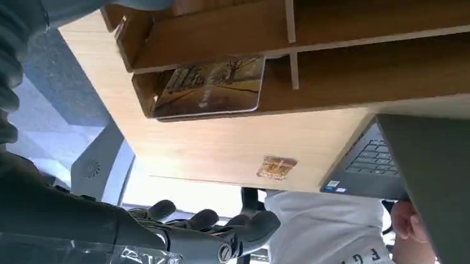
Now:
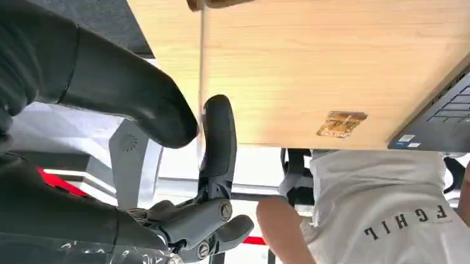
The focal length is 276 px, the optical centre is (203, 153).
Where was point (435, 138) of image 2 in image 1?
[355, 185]
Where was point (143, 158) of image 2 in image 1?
[105, 187]
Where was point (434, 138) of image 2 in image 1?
[355, 184]
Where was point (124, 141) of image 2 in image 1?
[86, 167]
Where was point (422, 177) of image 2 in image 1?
[361, 217]
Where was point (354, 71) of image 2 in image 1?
[277, 123]
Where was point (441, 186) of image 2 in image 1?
[379, 227]
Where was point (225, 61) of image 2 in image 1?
hidden
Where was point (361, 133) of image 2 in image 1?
[294, 177]
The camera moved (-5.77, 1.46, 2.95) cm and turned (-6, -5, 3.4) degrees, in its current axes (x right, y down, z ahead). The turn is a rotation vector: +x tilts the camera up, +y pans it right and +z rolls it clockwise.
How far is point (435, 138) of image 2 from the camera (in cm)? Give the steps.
Match in image 1: (355, 185)
Lens distortion: small
Corrected for the turn = (355, 185) rotated by (6, 5, -3.4) degrees = (388, 147)
Disparity in x = 388 - 435 = -47 px
Pixels from centre = 388 - 203 = 185 px
Depth = (focal length · move right - pixels from centre · move ahead) / disparity = (276 · (-5.77) - 185 · 2.95) / (-47) = (-1592.52 - 545.75) / (-47) = -2138.27 / (-47) = 45.5 cm
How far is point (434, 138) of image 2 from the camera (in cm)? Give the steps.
Match in image 1: (355, 184)
Lens distortion: small
Corrected for the turn = (355, 184) rotated by (6, 5, -3.4) degrees = (388, 146)
Disparity in x = 388 - 434 = -46 px
Pixels from centre = 388 - 203 = 185 px
Depth = (focal length · move right - pixels from centre · move ahead) / disparity = (276 · (-5.77) - 185 · 2.95) / (-46) = (-1592.52 - 545.75) / (-46) = -2138.27 / (-46) = 46.5 cm
